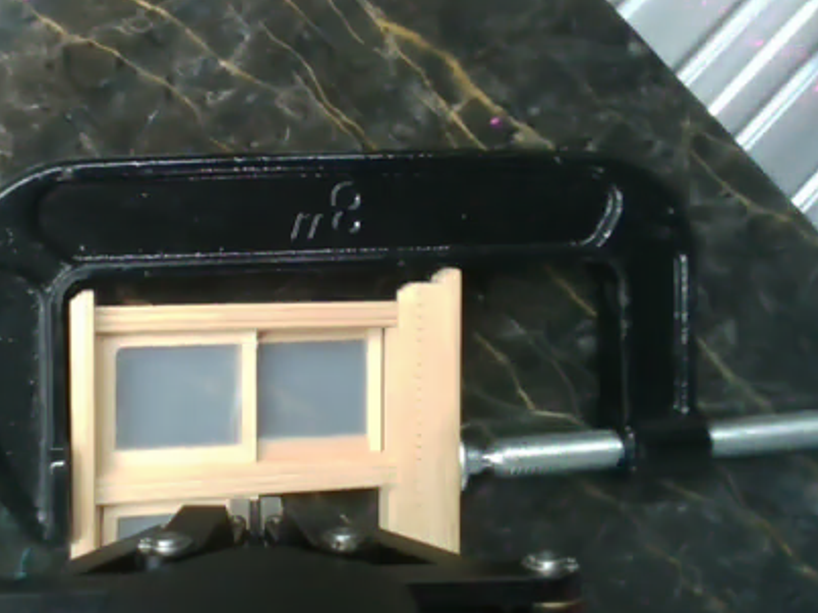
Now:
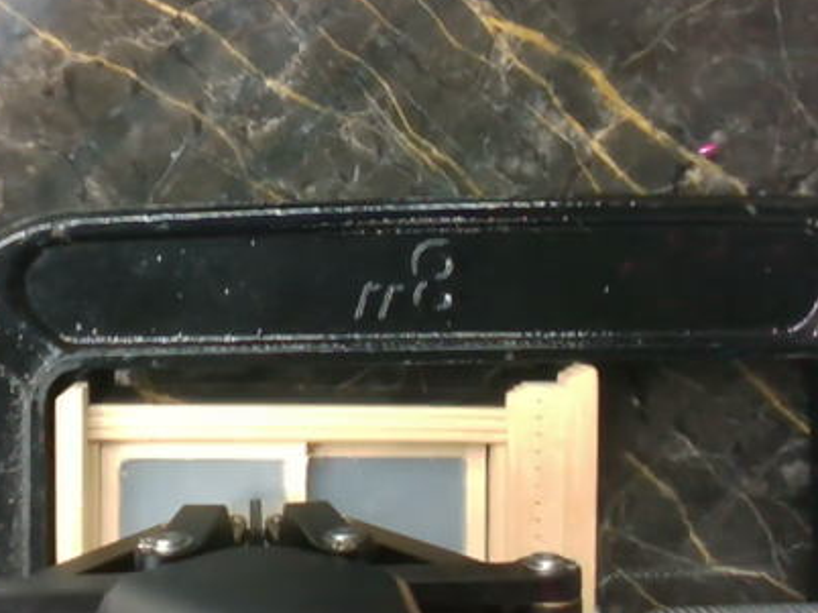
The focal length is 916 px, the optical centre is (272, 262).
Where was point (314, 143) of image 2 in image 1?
[256, 110]
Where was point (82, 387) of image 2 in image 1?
[90, 293]
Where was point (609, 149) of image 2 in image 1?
[463, 118]
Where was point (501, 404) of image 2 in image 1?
[392, 298]
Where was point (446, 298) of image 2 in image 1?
[356, 223]
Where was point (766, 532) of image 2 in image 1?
[568, 386]
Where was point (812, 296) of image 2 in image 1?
[597, 219]
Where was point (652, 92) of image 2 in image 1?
[491, 78]
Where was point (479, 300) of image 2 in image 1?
[379, 225]
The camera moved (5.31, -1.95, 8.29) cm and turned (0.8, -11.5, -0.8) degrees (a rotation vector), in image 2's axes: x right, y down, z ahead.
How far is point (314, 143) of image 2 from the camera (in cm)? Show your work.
Match in image 1: (256, 110)
Lens distortion: small
Without the rotation = (256, 110) rotated by (-0.8, 11.5, 0.8) degrees = (444, 122)
Parallax in x = 444 - 314 = 130 px
Pixels from centre = 444 - 272 = 172 px
Depth = (focal length * move right - pixels from centre * move ahead) / parallax = (916 * 5.31 - 172 * 8.29) / 130 = (4863.96 - 1425.88) / 130 = 3438.08 / 130 = 26.4 cm
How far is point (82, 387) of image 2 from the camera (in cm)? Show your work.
Match in image 1: (90, 293)
Lens distortion: small
Without the rotation = (90, 293) rotated by (-0.8, 11.5, 0.8) degrees = (276, 304)
Parallax in x = 276 - 82 = 194 px
Pixels from centre = 276 - 272 = 4 px
Depth = (focal length * move right - pixels from centre * move ahead) / parallax = (916 * 5.31 - 4 * 8.29) / 194 = (4863.96 - 33.16) / 194 = 4830.8 / 194 = 24.9 cm
